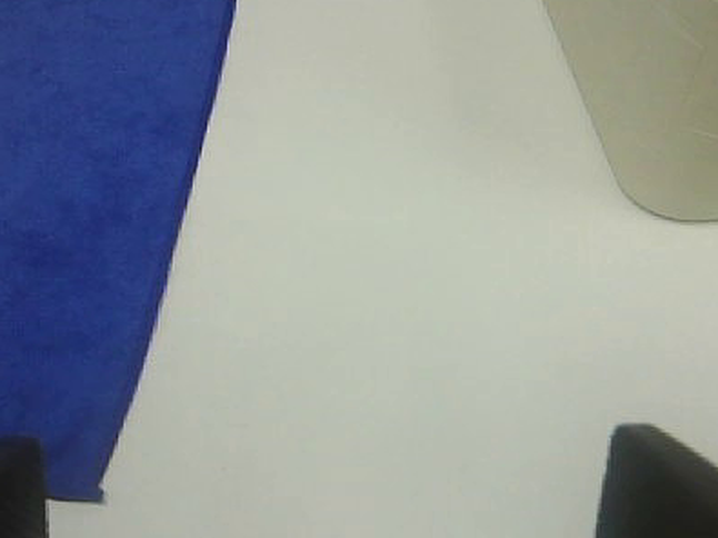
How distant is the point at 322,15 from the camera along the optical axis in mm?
545

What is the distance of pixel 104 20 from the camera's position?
52.9 centimetres

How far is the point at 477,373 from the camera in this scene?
40.3cm

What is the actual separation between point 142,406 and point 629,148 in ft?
0.86

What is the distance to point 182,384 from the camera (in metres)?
0.39

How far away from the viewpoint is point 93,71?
0.50 m

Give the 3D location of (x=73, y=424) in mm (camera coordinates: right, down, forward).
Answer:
(-120, 66, 380)

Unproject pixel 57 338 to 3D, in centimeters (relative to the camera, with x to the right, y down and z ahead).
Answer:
(-13.5, 3.1, 40.4)

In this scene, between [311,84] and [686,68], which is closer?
[686,68]

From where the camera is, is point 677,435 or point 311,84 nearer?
point 677,435

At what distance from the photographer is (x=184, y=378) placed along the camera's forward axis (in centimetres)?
39.5

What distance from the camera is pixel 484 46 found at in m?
0.53

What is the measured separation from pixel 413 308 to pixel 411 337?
0.053 feet

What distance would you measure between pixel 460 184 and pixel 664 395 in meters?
0.14

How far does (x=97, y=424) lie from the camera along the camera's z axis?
0.38 metres

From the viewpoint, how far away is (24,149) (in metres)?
0.47

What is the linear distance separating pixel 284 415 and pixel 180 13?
27.2 cm

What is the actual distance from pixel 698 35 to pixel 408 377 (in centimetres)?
18.5

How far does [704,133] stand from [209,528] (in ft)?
0.88

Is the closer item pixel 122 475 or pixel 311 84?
pixel 122 475

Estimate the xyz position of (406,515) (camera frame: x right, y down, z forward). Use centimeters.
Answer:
(1.9, 9.7, 36.2)
